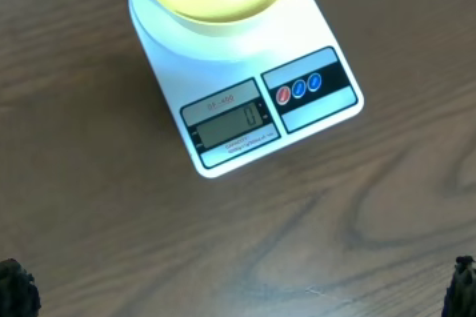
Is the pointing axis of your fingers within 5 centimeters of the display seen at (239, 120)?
No.
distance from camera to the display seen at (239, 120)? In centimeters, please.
35.3 centimeters.
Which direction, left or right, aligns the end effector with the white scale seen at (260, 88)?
Right.
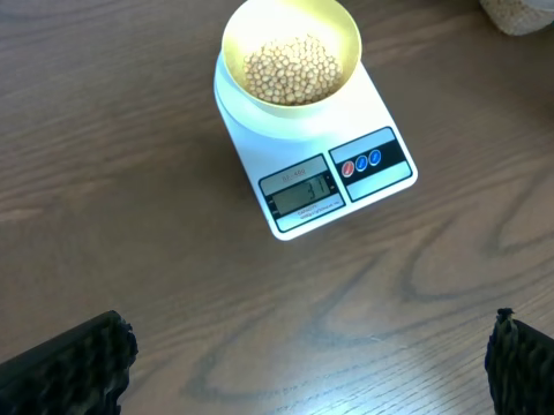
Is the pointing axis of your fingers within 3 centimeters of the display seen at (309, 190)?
No.
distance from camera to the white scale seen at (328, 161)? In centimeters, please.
35.8 centimeters.
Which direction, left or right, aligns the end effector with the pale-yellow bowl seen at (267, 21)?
Left.
